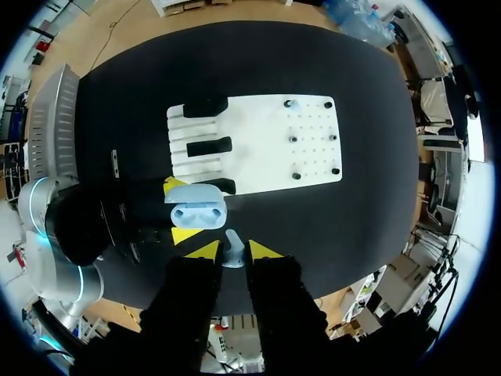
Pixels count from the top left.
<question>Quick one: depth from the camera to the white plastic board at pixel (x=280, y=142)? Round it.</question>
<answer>In camera coordinates, the white plastic board at pixel (x=280, y=142) has a depth of 25 cm.</answer>
